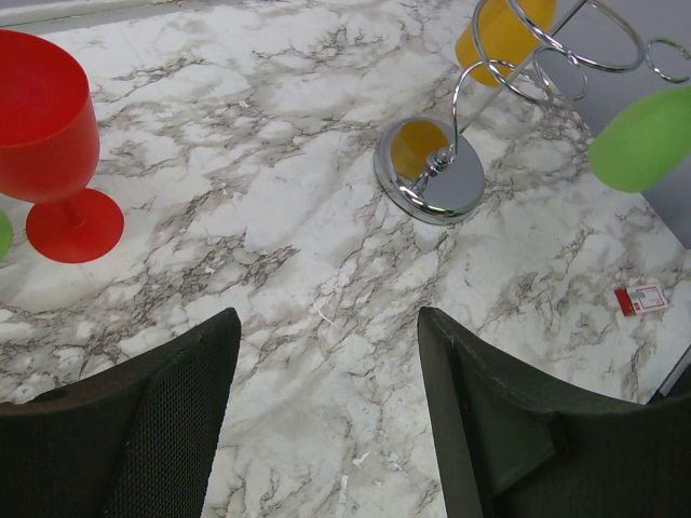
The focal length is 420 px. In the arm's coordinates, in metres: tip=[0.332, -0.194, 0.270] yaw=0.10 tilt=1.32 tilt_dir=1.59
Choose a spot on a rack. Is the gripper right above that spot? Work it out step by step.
Rack: at (447, 191)
Going straight down, the gripper lands at: (247, 402)
Gap right in the image: about 0.209 m
Gap up in the image: about 0.245 m
Image right, in the arm's axes = (cos(yaw), sin(yaw)) = (cos(0.10), sin(0.10)) = (0.995, 0.100)
Image up, in the arm's axes = (-sin(yaw), cos(yaw)) = (-0.100, 0.995)
Move = gap right * image right + gap up * image up = 0.209 * (0.995, 0.100) + 0.245 * (-0.100, 0.995) = (0.183, 0.265) m
Goal = tip + move = (0.332, -0.194) + (0.183, 0.265) = (0.515, 0.071) m
Length of the move = sqrt(0.183^2 + 0.265^2) = 0.322 m
Lined up (within 0.02 m)? 0.322 >= 0.02, so no
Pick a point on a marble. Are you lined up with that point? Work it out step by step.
Marble: at (243, 112)
Going straight down, the gripper lands at: (247, 402)
Gap right in the image: about -0.035 m
Gap up in the image: about 0.309 m
Image right, in the arm's axes = (cos(yaw), sin(yaw)) = (cos(0.10), sin(0.10)) = (0.995, 0.100)
Image up, in the arm's axes = (-sin(yaw), cos(yaw)) = (-0.100, 0.995)
Move = gap right * image right + gap up * image up = -0.035 * (0.995, 0.100) + 0.309 * (-0.100, 0.995) = (-0.066, 0.304) m
Goal = tip + move = (0.332, -0.194) + (-0.066, 0.304) = (0.266, 0.110) m
Length of the move = sqrt((-0.066)^2 + 0.304^2) = 0.311 m
Lined up (within 0.02 m)? 0.311 >= 0.02, so no
